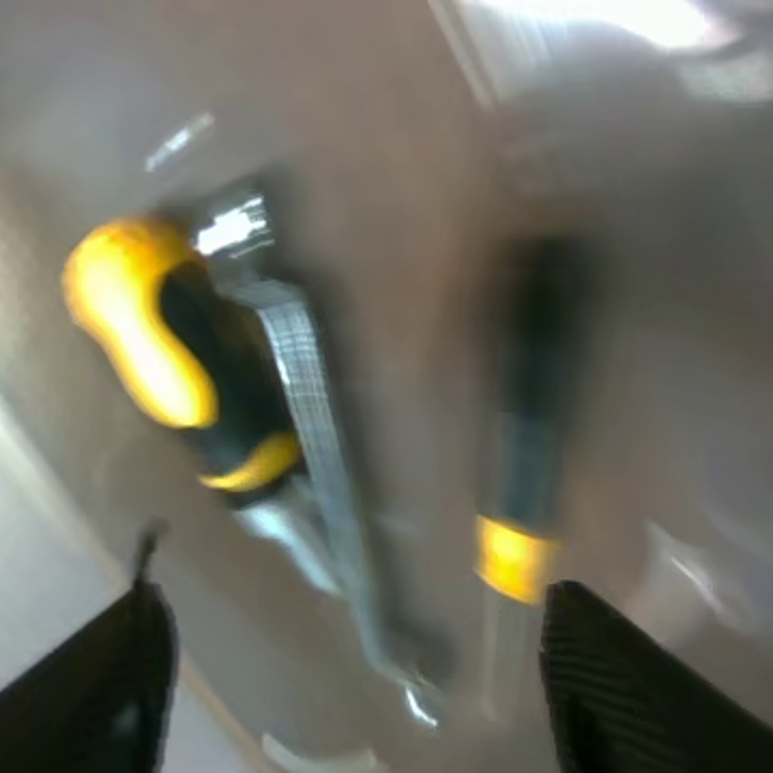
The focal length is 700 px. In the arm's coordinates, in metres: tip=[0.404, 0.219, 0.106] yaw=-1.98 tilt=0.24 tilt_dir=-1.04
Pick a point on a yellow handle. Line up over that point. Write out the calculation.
Yellow handle: pixel (172, 368)
Spot straight below the gripper: (301, 409)
Gap right in the picture ≈ -0.034 m
Gap up in the picture ≈ 0.018 m
Picture right, in the arm's axes = (cos(yaw), sin(yaw)) = (cos(-1.98), sin(-1.98)) = (-0.398, -0.917)
Picture up, in the arm's axes = (-sin(yaw), cos(yaw)) = (0.917, -0.398)
Move = gap right × picture right + gap up × picture up = -0.034 × (-0.398, -0.917) + 0.018 × (0.917, -0.398) = (0.030, 0.024) m
Goal = tip + move = (0.404, 0.219) + (0.030, 0.024) = (0.434, 0.243) m
Length of the move = √(0.030² + 0.024²) = 0.038 m
Lined up to begin with (within 0.02 m)? 0.038 ≥ 0.02, so no
